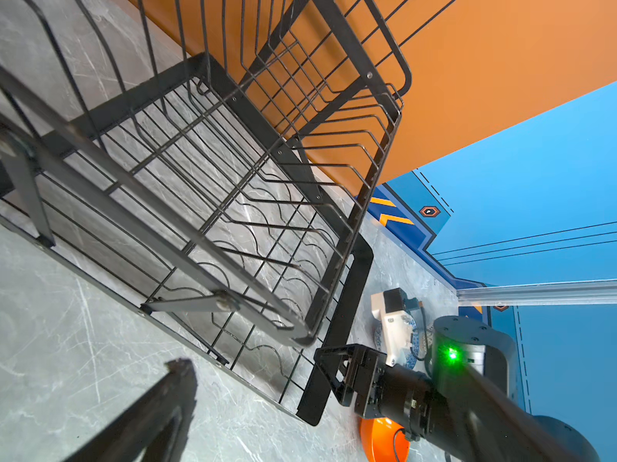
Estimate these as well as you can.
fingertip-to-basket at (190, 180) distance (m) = 0.349
